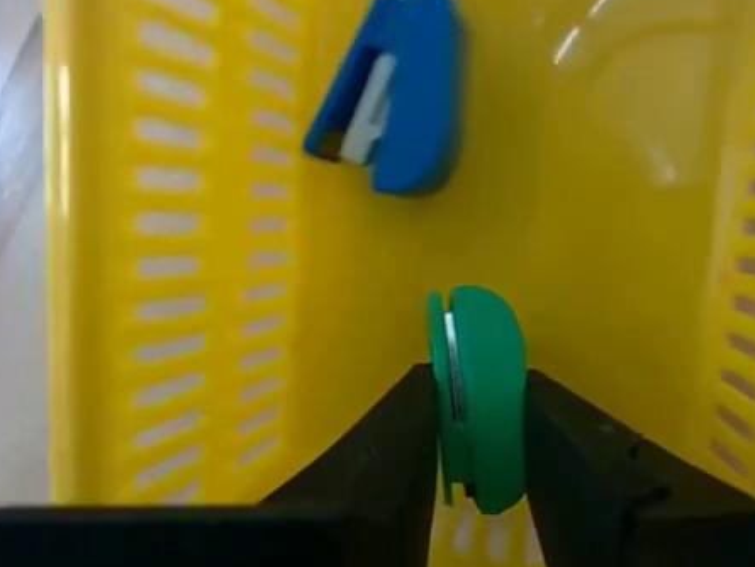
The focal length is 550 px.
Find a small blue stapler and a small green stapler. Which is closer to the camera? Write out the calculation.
Small blue stapler: at (391, 90), depth ≈ 12.2 cm
Small green stapler: at (477, 392), depth ≈ 9.5 cm
Comparison: 9.5 < 12.2
Answer: small green stapler
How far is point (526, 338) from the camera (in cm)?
13.5
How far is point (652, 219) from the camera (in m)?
0.127
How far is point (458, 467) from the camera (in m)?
0.095
